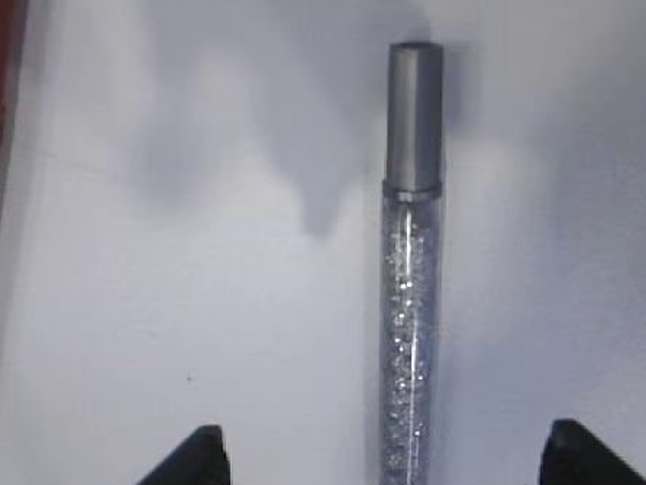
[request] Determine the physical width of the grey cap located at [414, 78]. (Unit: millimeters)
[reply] 12 mm
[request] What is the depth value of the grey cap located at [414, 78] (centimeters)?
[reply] 15 cm
